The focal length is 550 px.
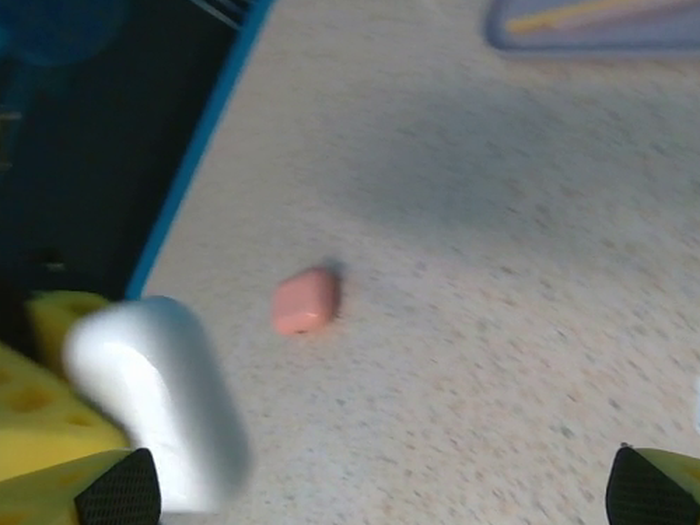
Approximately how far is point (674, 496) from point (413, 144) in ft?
1.108

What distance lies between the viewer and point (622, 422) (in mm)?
233

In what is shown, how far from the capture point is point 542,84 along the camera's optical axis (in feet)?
1.058

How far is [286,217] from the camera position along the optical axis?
0.481 metres

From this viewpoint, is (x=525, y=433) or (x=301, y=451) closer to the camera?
(x=525, y=433)

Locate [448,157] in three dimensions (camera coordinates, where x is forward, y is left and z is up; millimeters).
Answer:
(360, -65, 69)

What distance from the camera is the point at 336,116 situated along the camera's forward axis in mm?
472

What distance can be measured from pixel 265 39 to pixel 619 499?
2.062ft

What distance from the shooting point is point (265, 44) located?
24.50 inches

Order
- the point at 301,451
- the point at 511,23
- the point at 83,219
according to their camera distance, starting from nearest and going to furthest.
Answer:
the point at 511,23
the point at 301,451
the point at 83,219

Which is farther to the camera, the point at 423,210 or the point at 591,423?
the point at 423,210

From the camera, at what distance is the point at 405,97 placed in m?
0.413

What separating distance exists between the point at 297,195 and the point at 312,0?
23.3cm

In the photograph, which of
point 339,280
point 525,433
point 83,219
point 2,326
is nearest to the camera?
point 2,326

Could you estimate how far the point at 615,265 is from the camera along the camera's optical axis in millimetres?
257

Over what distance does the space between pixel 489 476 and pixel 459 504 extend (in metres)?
0.023

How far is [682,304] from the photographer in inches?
9.06

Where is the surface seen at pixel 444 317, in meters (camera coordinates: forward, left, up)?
(0.323, -0.056, -0.032)

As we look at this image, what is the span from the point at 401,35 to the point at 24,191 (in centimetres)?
46.1

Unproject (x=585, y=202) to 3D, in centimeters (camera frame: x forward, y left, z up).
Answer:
(27.9, -12.2, 3.1)

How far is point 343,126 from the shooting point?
460mm

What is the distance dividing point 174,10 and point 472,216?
0.513m

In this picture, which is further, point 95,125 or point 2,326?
point 95,125
